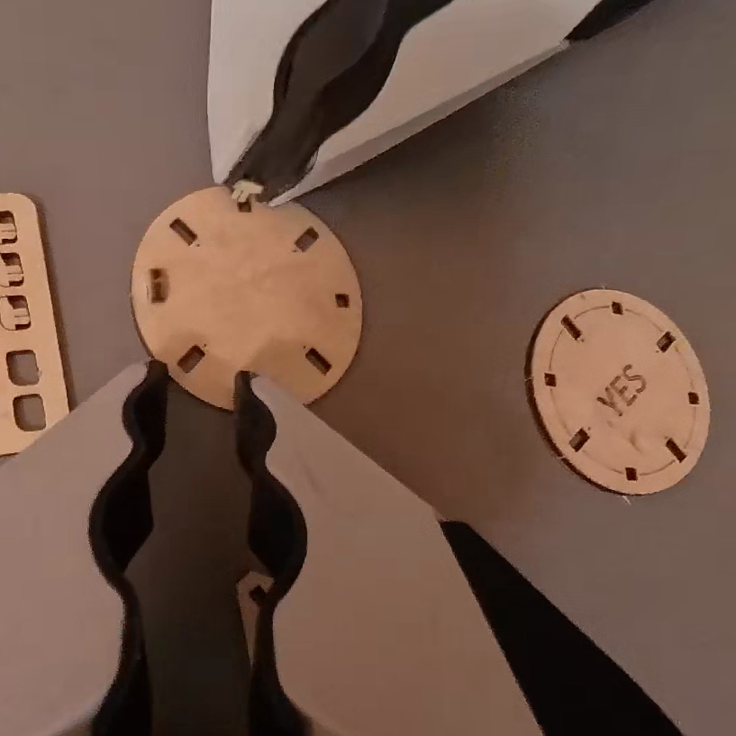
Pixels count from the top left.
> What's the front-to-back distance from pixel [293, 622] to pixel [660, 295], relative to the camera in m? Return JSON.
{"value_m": 0.141}
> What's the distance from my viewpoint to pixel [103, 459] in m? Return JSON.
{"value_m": 0.099}
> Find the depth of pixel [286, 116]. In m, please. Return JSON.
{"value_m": 0.174}
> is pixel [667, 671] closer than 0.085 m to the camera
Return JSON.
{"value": false}
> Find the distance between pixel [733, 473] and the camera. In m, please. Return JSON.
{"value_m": 0.212}
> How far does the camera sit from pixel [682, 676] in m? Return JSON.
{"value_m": 0.185}
